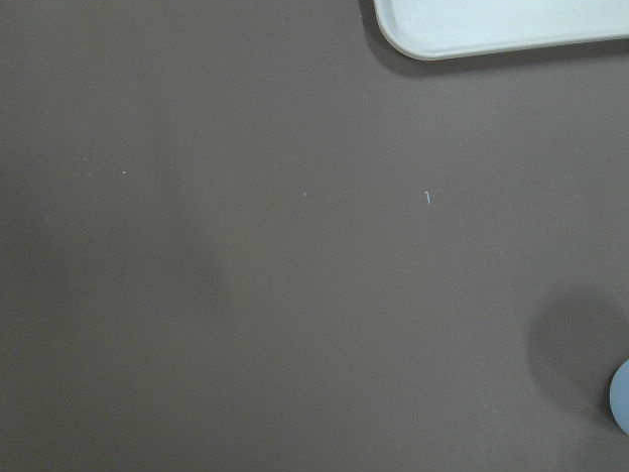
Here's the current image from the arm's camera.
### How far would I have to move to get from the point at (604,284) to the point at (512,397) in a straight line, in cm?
9.9 centimeters

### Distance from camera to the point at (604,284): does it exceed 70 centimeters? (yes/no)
no

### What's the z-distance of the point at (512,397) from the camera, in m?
0.301 meters

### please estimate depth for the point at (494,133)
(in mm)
317 millimeters

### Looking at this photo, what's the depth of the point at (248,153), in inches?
11.8 inches

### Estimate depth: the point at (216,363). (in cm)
28.5 centimeters

